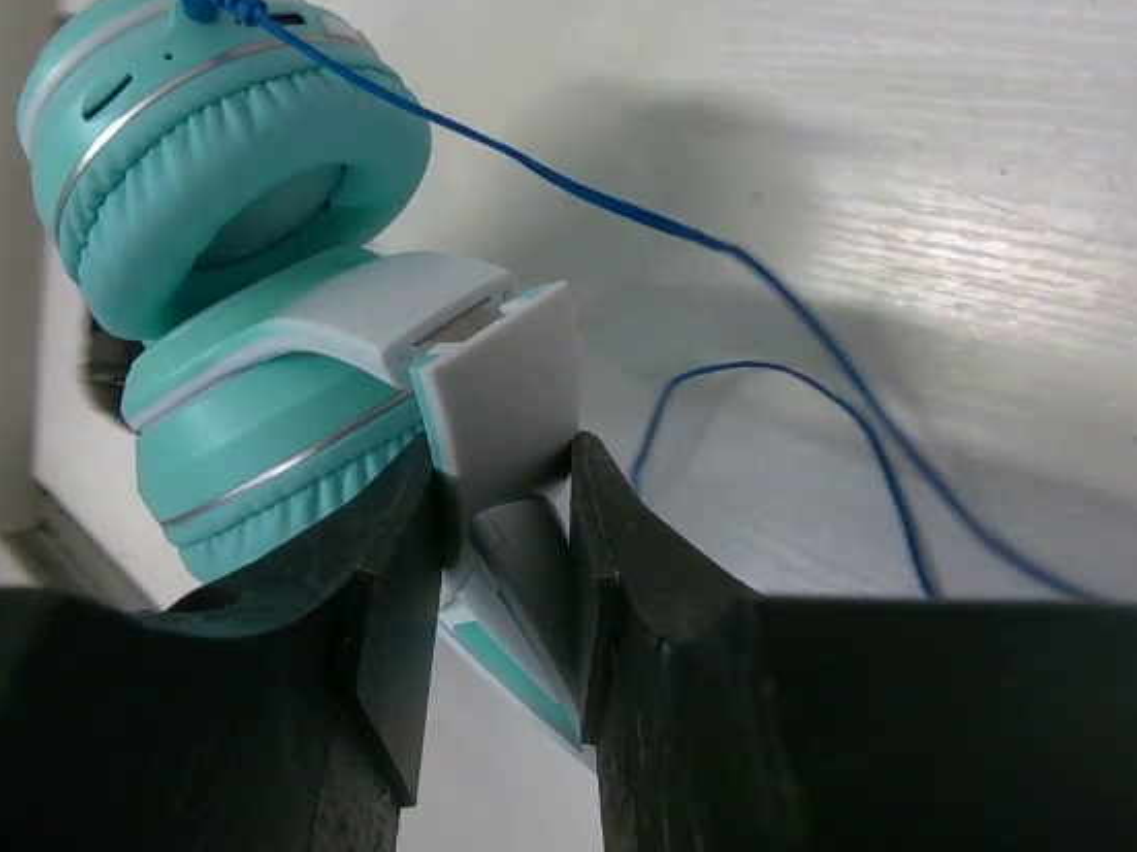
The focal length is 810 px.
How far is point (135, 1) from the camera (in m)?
0.136
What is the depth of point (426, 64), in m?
0.294
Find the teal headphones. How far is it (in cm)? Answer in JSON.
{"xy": [213, 176], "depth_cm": 13.0}
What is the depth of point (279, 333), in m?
0.132
